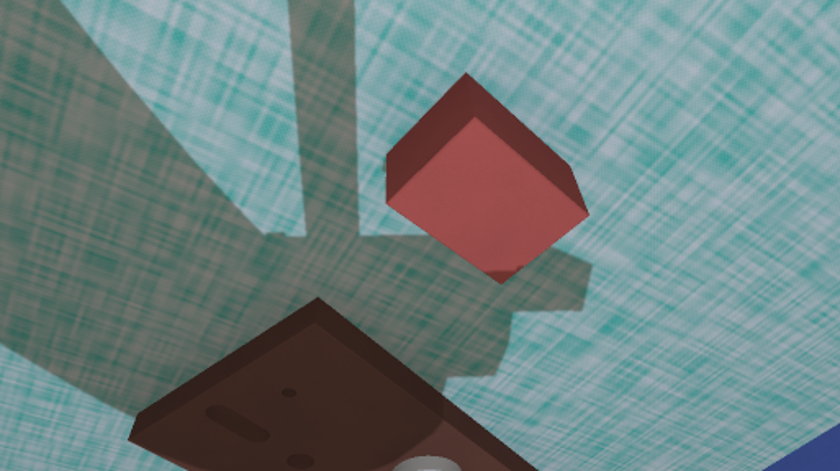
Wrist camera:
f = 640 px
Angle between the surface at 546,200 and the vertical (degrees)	90
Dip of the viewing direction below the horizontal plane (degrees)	52
